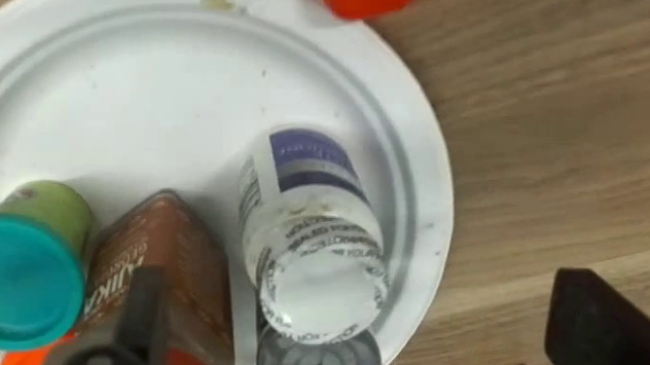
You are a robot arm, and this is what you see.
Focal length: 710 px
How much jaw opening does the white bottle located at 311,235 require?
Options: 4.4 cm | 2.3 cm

4.4 cm

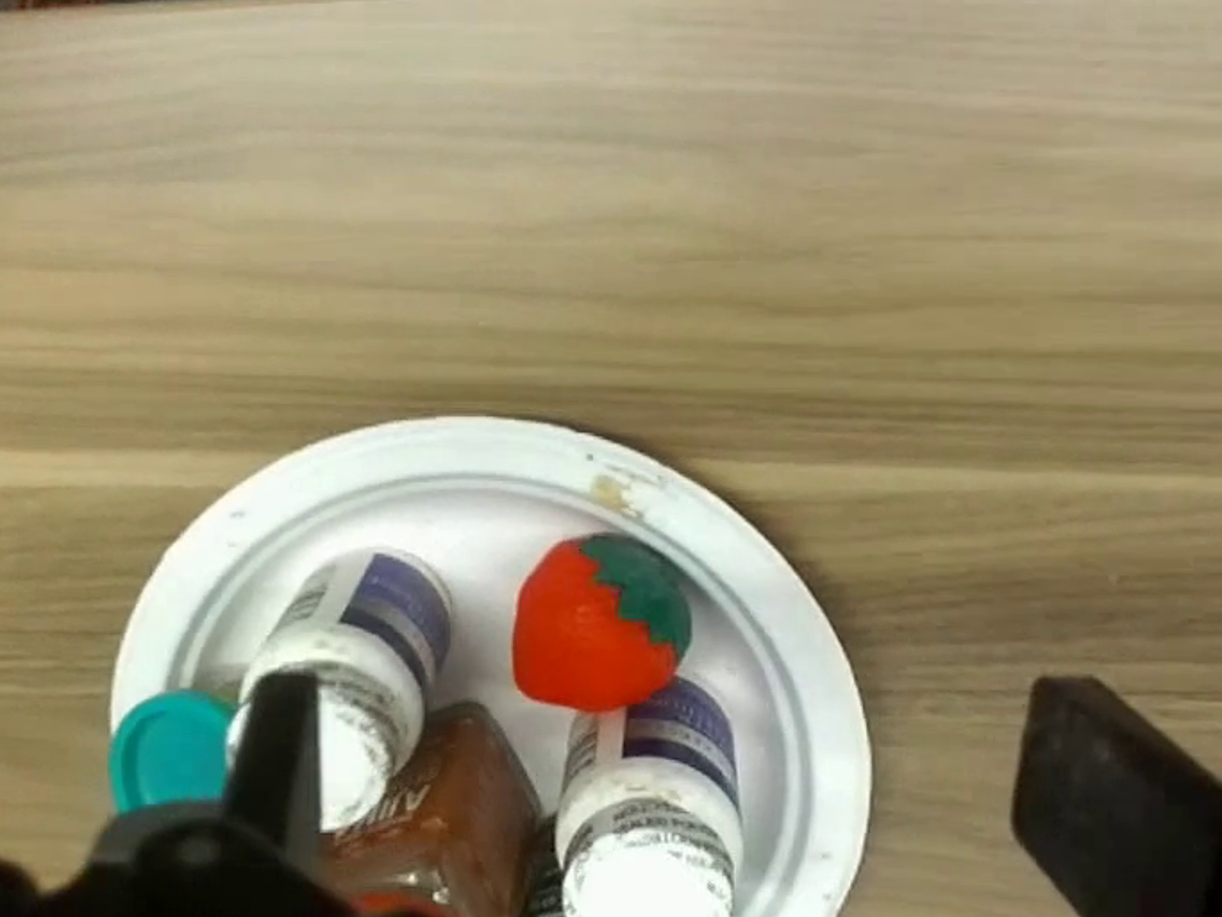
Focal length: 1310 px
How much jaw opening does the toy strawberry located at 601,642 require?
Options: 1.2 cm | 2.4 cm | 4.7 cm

4.7 cm

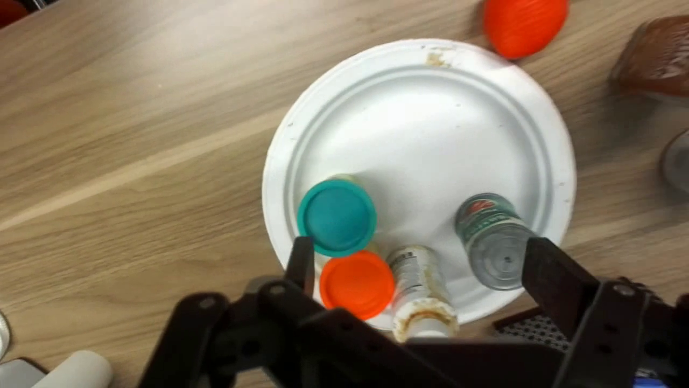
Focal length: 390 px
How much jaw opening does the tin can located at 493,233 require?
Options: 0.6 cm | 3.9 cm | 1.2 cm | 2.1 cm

3.9 cm

